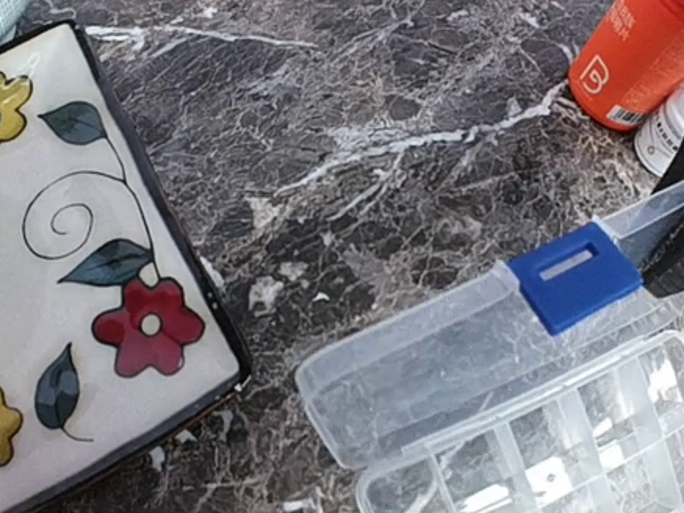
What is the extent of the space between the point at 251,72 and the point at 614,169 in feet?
0.624

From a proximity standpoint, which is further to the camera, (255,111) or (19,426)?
(255,111)

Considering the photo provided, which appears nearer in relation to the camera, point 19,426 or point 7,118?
point 19,426

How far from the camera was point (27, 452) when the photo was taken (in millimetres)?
165

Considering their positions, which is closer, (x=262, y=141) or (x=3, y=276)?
(x=3, y=276)

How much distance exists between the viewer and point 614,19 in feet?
0.710

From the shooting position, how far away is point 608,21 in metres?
0.222

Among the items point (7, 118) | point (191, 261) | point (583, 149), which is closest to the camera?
point (191, 261)

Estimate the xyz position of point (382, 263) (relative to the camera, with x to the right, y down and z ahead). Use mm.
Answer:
(17, 3, 220)

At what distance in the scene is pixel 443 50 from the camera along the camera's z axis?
0.268 metres

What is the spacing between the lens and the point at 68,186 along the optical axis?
20.8 cm

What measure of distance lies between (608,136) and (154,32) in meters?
0.247

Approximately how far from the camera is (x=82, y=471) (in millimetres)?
162

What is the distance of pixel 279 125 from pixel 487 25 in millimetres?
137

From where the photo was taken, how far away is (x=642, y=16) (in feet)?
0.652

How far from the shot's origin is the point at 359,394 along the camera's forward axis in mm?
116

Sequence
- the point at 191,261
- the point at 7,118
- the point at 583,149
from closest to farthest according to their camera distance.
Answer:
1. the point at 191,261
2. the point at 7,118
3. the point at 583,149

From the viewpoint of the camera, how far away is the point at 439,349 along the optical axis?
0.380 ft

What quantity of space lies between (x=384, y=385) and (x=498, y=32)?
9.35 inches

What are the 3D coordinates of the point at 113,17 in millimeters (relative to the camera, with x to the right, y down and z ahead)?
(-126, -132, 259)

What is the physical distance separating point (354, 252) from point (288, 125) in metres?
0.068

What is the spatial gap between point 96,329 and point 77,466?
53mm

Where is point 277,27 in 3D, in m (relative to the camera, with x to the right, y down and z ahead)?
(-0.034, -0.120, 0.263)
